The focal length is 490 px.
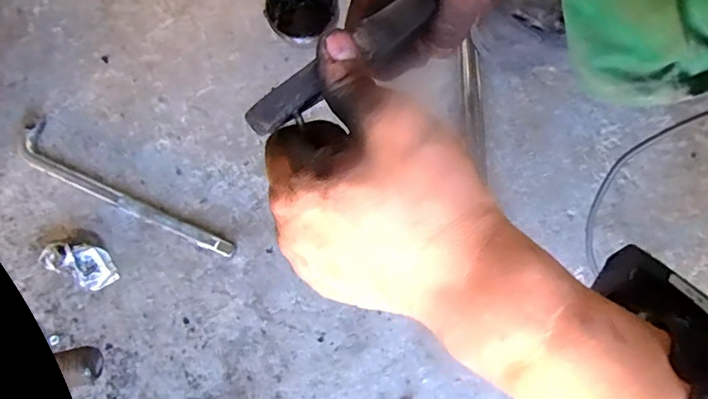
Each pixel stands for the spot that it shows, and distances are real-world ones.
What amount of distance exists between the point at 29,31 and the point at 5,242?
223 mm

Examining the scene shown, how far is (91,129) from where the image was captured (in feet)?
1.627

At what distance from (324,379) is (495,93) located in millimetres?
321

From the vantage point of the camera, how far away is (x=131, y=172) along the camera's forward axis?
1.586 ft

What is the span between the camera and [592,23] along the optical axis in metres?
0.366

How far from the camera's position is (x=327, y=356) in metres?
0.441

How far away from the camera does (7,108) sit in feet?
1.635

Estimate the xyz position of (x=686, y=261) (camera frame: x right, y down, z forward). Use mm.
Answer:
(302, 56, 444)

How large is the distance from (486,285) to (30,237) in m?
0.466

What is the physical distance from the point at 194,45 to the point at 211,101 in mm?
68

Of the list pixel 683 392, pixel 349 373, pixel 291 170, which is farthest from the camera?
pixel 349 373

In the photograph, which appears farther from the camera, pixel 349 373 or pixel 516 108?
pixel 516 108

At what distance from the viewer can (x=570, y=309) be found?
16.9 centimetres

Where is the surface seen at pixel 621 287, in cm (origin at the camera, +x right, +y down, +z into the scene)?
(11.7, 3.9, 21.5)

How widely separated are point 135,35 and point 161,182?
16.4cm

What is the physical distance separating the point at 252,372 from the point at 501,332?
319 mm

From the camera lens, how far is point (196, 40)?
0.514 metres

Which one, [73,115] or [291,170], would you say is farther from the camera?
[73,115]

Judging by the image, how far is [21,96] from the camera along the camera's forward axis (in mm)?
502

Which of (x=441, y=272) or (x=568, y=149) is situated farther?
(x=568, y=149)

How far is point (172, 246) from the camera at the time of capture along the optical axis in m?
0.467

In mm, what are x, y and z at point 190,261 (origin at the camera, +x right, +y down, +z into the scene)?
(-155, 59, 464)

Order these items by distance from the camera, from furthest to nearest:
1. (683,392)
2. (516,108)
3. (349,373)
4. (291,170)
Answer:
1. (516,108)
2. (349,373)
3. (291,170)
4. (683,392)
